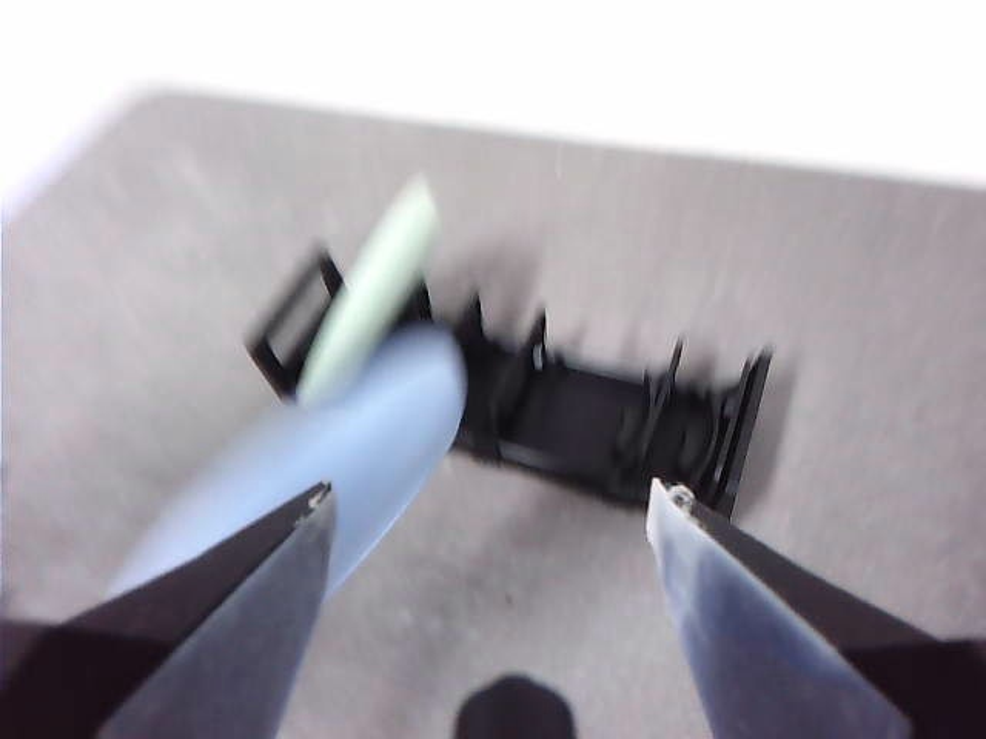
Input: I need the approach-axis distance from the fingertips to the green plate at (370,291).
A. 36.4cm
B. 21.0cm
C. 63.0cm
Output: A. 36.4cm
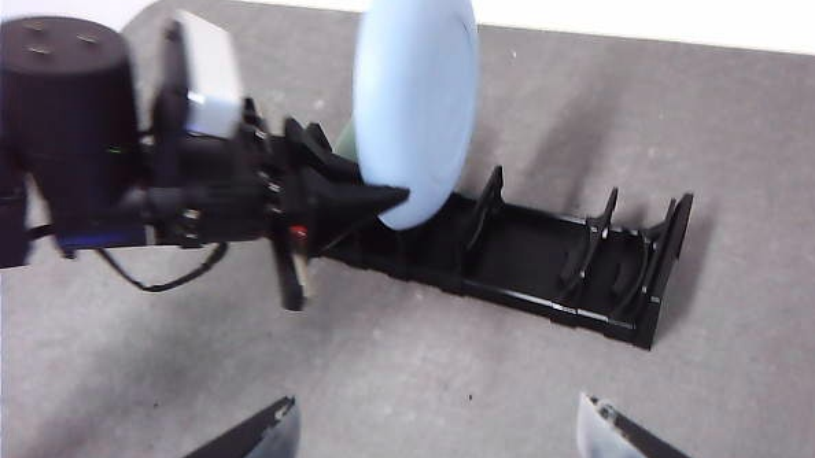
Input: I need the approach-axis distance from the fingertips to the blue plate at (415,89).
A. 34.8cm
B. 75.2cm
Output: A. 34.8cm
